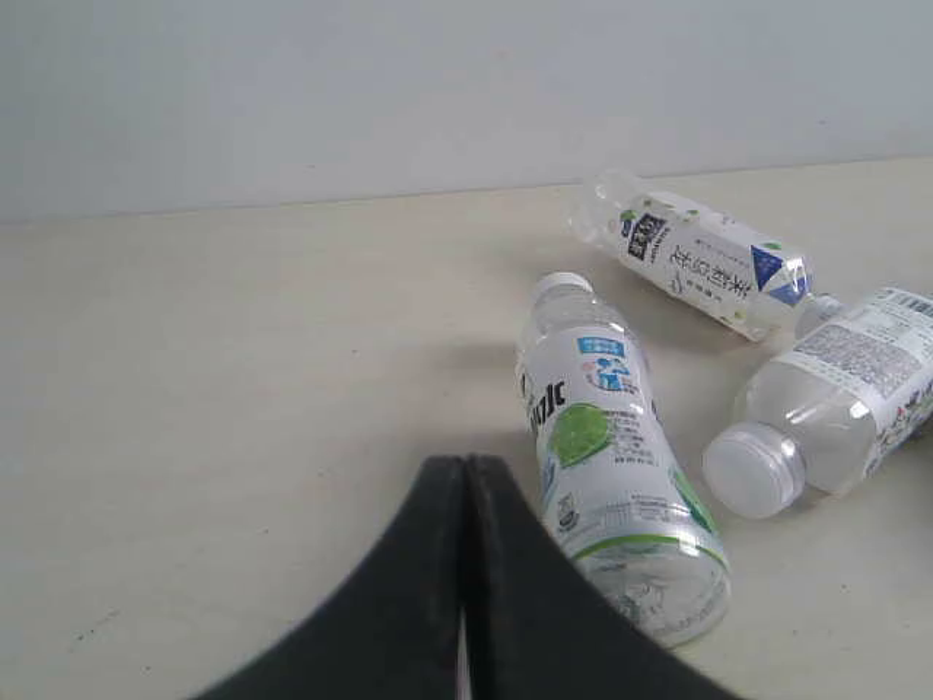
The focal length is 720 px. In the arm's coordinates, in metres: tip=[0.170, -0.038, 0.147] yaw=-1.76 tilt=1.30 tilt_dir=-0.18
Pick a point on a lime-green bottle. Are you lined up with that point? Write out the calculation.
Lime-green bottle: at (620, 467)
Where the gripper would land if lowered straight down: below the image
Error right in the image ≈ 0.057 m
Error up in the image ≈ 0.116 m
Image right, in the arm's axes = (cos(yaw), sin(yaw)) = (cos(-1.76), sin(-1.76)) = (-0.188, -0.982)
Image up, in the arm's axes = (-sin(yaw), cos(yaw)) = (0.982, -0.188)
Move = error right * image right + error up * image up = 0.057 * (-0.188, -0.982) + 0.116 * (0.982, -0.188) = (0.103, -0.078) m
Goal = tip + move = (0.170, -0.038) + (0.103, -0.078) = (0.273, -0.116) m
Length of the move = sqrt(0.103^2 + (-0.078)^2) = 0.129 m
Lined up (within 0.02 m)? 0.129 >= 0.02, so no
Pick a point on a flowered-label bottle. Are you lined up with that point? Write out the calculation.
Flowered-label bottle: at (838, 401)
Where the gripper would land if lowered straight down: below the image
Error right in the image ≈ 0.166 m
Error up in the image ≈ 0.166 m
Image right, in the arm's axes = (cos(yaw), sin(yaw)) = (cos(-1.76), sin(-1.76)) = (-0.188, -0.982)
Image up, in the arm's axes = (-sin(yaw), cos(yaw)) = (0.982, -0.188)
Move = error right * image right + error up * image up = 0.166 * (-0.188, -0.982) + 0.166 * (0.982, -0.188) = (0.132, -0.194) m
Goal = tip + move = (0.170, -0.038) + (0.132, -0.194) = (0.302, -0.232) m
Length of the move = sqrt(0.132^2 + (-0.194)^2) = 0.235 m
Lined up (within 0.02 m)? 0.235 >= 0.02, so no
